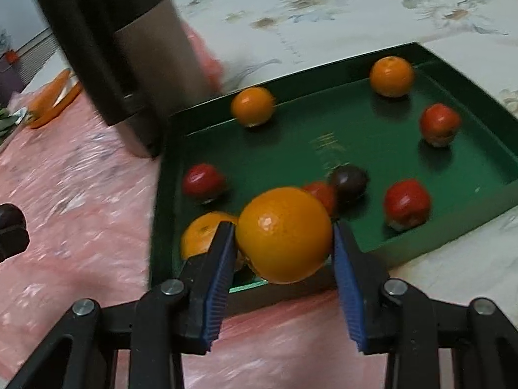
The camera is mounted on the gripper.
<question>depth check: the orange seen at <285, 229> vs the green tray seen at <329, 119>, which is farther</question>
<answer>green tray</answer>
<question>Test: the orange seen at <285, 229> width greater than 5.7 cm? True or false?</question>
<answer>false</answer>
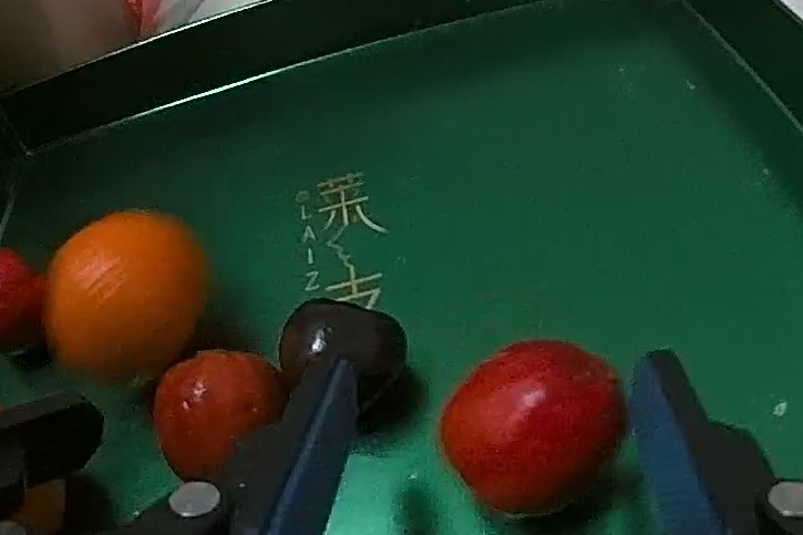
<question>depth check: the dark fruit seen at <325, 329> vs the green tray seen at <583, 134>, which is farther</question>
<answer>green tray</answer>
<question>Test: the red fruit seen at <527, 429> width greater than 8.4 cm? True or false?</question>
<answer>false</answer>
